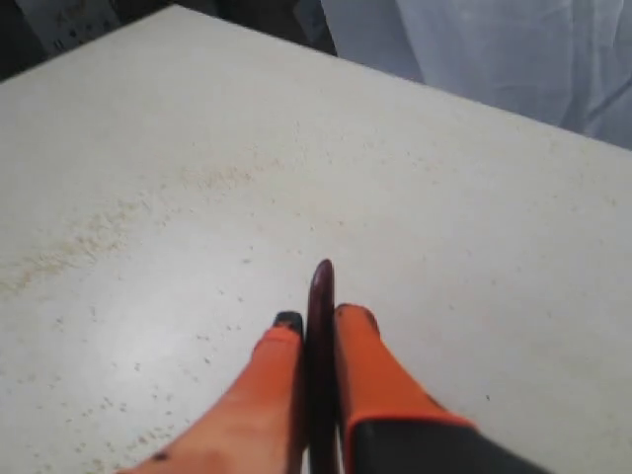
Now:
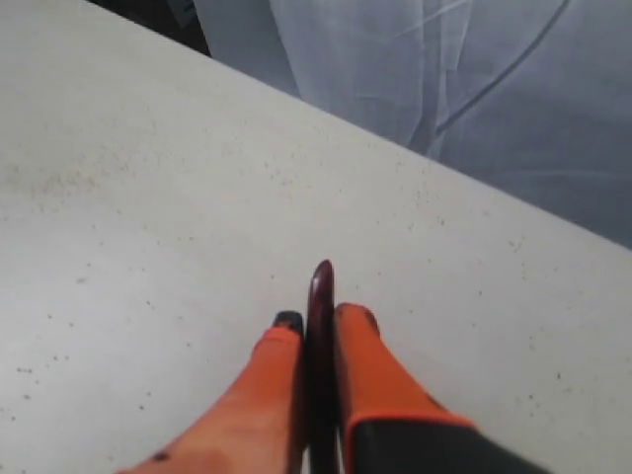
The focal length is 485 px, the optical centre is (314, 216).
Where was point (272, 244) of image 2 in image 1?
[419, 228]
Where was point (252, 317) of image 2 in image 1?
[404, 296]
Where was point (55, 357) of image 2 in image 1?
[227, 327]
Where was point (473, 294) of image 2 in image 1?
out of view
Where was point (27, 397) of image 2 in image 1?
[205, 360]
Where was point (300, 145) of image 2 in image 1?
[441, 133]
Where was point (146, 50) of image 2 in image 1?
[287, 59]
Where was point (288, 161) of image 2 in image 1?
[430, 149]
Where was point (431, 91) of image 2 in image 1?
[581, 72]
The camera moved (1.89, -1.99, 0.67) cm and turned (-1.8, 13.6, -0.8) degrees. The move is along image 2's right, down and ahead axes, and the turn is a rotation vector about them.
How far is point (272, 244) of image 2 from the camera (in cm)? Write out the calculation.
Same point in image 1: (419, 228)
Lens distortion: small
With the camera's turn undone = (419, 228) rotated by (1.8, -13.6, 0.8) degrees = (302, 213)
Disparity in y = 213 - 244 = -31 px
Pixels from centre = 213 - 216 = -3 px
Depth = (focal length · move down - pixels from centre · move ahead) / disparity = (485 · (-1.99) - (-3) · 0.67) / (-31) = (-965.15 - (-2.01)) / (-31) = -963.14 / (-31) = 31.1 cm
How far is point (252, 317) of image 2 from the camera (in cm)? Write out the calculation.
Same point in image 1: (404, 296)
Lens distortion: small
With the camera's turn undone = (404, 296) rotated by (1.8, -13.6, 0.8) degrees = (287, 280)
Disparity in y = 280 - 317 = -37 px
Pixels from centre = 280 - 216 = 64 px
Depth = (focal length · move down - pixels from centre · move ahead) / disparity = (485 · (-1.99) - 64 · 0.67) / (-37) = (-965.15 - 42.88) / (-37) = -1008.03 / (-37) = 27.2 cm
